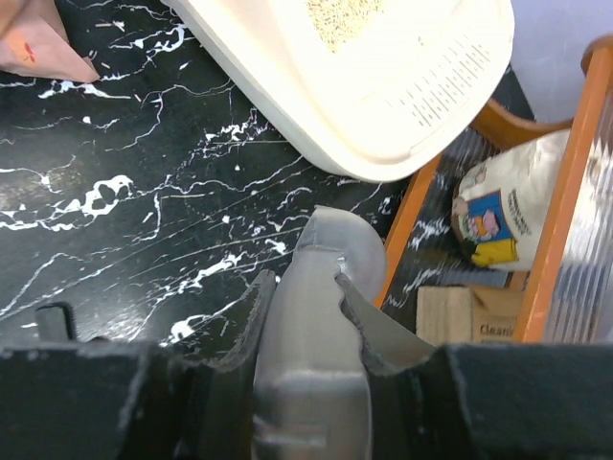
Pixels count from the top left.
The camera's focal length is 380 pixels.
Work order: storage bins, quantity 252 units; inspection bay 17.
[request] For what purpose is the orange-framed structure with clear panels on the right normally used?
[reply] Storing or holding items.
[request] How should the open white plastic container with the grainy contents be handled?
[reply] It should be kept level and lifted with a firm grip so that its contents do not spill.
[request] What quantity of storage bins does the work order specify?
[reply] The work order specifies 252 units.
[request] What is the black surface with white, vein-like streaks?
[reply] It is a surface with a black marble pattern.
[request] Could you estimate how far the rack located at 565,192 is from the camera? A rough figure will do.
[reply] 28 cm.
